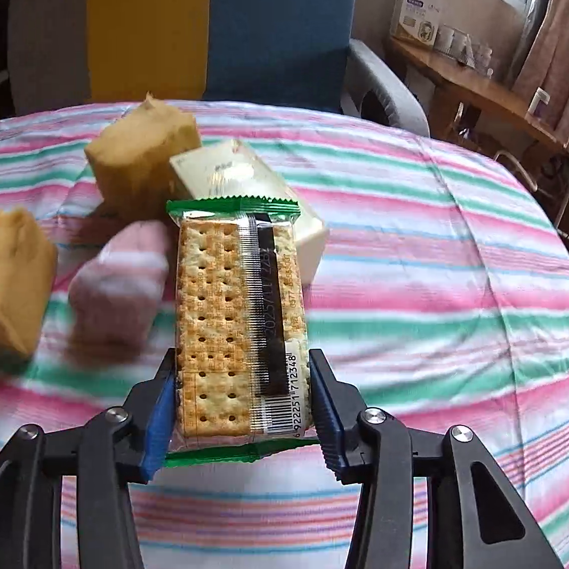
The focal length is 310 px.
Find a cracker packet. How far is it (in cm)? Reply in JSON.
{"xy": [240, 324], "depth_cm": 10.5}
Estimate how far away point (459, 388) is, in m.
0.148
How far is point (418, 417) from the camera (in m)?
0.140
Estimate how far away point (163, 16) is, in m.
0.585
